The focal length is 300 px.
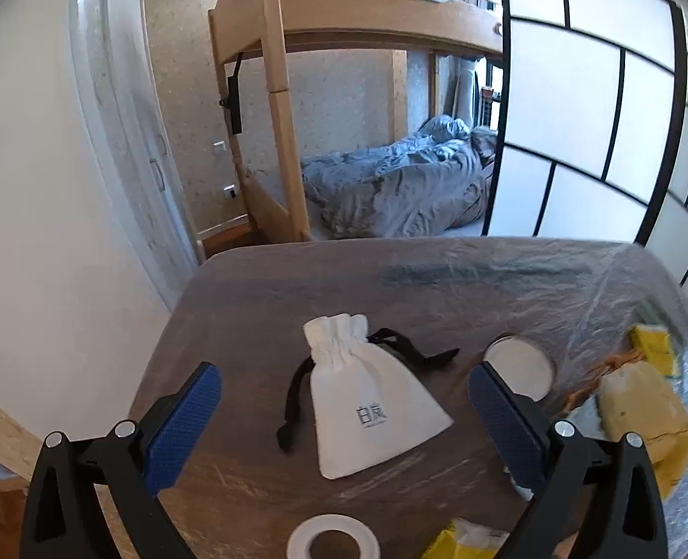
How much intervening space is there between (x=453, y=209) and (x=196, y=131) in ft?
5.99

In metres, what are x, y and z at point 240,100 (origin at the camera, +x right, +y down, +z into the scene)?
(-0.776, -1.353, 1.862)

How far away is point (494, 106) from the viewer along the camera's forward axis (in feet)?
7.88

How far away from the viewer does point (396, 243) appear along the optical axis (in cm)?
31.5

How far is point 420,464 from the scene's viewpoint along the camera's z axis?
14.9cm

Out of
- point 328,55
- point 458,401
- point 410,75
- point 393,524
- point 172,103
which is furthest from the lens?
point 410,75

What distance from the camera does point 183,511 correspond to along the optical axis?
4.92 inches

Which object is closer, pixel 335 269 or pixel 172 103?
pixel 335 269

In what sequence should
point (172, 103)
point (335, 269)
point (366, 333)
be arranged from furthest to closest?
point (172, 103) → point (335, 269) → point (366, 333)

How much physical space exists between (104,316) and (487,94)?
335.7 cm

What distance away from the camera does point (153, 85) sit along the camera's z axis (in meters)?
1.32

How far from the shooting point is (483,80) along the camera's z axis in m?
2.31

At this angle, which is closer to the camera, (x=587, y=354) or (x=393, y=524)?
(x=393, y=524)

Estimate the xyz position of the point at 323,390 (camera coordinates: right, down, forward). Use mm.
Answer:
(-13, 69, 176)

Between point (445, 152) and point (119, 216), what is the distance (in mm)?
2298

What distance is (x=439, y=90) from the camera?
2.39 meters

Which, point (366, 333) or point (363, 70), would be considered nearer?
point (366, 333)

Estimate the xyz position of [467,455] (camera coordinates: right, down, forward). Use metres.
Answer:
(0.076, 0.108, 0.149)

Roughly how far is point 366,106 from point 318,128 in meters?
0.51

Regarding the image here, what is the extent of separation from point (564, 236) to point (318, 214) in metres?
1.20

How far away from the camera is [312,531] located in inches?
4.44

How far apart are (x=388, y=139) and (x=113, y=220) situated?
2.79 meters

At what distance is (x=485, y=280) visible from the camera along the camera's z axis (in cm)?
26.3
